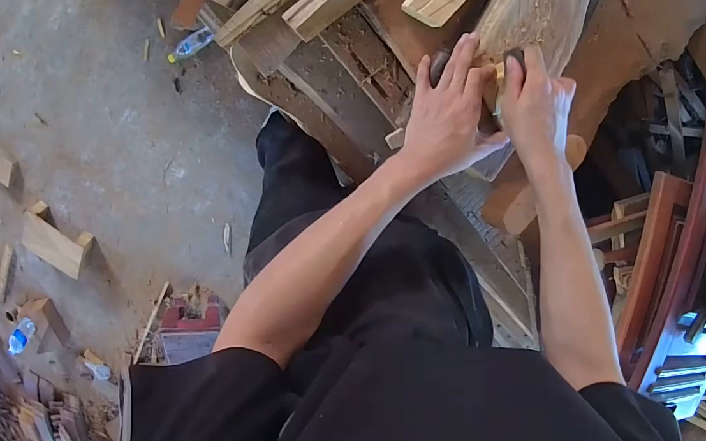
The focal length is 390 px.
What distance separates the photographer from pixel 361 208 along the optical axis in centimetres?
40.2

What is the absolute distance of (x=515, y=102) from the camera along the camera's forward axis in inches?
15.81

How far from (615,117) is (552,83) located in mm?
592

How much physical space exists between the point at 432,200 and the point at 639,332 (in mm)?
466

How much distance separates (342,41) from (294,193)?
0.228 m

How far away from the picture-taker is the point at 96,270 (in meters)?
1.430

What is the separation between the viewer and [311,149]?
0.721 m

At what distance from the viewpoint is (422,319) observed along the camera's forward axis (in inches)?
16.67

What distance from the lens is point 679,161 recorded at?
2.289ft

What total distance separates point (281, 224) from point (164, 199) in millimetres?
1049

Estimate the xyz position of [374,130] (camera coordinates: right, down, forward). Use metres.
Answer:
(0.033, -0.156, 0.672)

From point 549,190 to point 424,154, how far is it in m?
0.144

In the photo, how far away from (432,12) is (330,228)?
0.302 meters

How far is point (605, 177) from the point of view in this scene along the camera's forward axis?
0.766m

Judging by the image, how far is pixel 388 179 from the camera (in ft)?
1.369

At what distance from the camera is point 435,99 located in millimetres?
439

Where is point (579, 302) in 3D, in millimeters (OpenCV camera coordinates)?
(243, 89, 366)

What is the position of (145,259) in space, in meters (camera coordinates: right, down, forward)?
(-0.875, 0.142, 1.458)
